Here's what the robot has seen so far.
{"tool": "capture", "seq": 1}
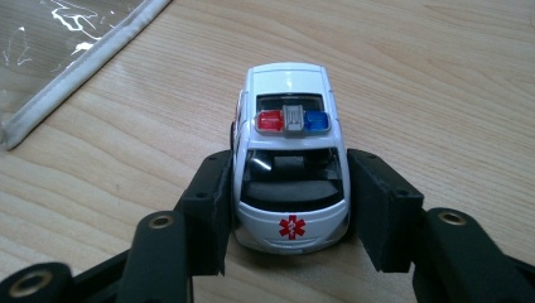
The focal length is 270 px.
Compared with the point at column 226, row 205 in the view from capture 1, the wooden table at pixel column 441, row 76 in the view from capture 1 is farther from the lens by 7 cm.
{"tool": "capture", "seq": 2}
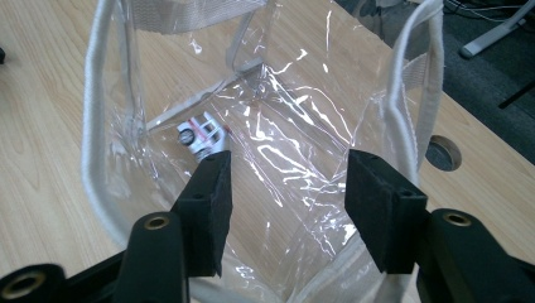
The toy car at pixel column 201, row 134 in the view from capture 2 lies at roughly 29 cm from the camera.
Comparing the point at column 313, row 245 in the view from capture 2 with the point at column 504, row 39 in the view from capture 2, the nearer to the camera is the point at column 313, row 245 in the view from capture 2.
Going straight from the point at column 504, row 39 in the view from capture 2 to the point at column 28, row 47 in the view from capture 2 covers 189 cm.
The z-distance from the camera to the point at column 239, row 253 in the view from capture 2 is 26 cm.
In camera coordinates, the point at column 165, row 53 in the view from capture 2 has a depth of 36 cm.
